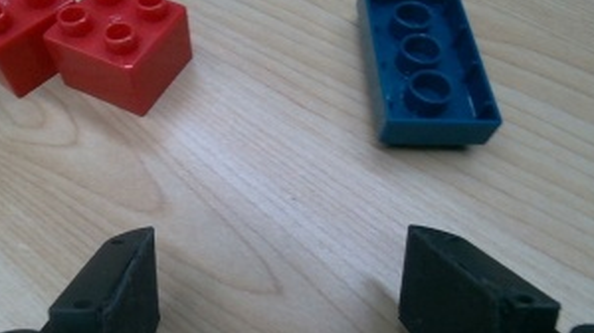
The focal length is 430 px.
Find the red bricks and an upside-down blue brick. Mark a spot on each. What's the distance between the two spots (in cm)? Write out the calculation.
Red bricks: pixel (66, 34), depth ≈ 12.4 cm
Upside-down blue brick: pixel (428, 68), depth ≈ 12.9 cm
Gap across the image ≈ 10.7 cm
Depth gap = 12.9 − 12.4 = 0.5 cm
Total distance = √(gap across the image² + depth gap²) = √(10.7² + 0.5²) = 10.7 cm
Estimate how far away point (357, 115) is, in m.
0.136
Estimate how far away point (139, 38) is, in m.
0.123
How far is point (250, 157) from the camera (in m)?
0.128
